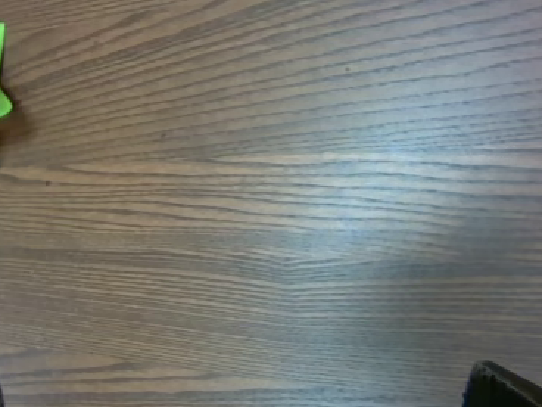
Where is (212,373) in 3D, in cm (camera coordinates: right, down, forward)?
(-4.5, 13.0, 36.0)

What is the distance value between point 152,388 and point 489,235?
273 mm

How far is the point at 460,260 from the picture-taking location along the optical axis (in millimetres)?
312

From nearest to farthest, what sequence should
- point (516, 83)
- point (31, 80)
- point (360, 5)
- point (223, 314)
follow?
1. point (516, 83)
2. point (360, 5)
3. point (223, 314)
4. point (31, 80)

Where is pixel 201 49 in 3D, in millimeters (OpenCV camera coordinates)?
(-54, -117, 362)

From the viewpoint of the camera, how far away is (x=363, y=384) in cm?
32.9

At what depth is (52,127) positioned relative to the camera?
0.40 meters

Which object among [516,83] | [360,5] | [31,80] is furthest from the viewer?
[31,80]

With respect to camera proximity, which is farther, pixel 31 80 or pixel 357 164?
pixel 31 80

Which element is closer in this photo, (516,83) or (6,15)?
(516,83)

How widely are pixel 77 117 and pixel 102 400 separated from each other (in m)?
0.24

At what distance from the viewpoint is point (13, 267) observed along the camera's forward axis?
16.39 inches

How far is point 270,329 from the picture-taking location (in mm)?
348

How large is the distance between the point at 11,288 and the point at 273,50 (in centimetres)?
31.3

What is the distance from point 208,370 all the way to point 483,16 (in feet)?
1.01

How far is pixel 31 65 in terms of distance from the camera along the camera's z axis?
409mm

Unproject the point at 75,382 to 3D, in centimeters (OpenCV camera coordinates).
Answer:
(-16.9, 15.5, 39.7)

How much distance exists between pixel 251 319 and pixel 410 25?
0.751 feet

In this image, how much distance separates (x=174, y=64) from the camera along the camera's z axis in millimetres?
369

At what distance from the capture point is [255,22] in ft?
1.15

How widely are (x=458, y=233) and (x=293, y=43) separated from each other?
170 mm

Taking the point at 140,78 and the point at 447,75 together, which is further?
the point at 140,78

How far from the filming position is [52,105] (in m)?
0.40
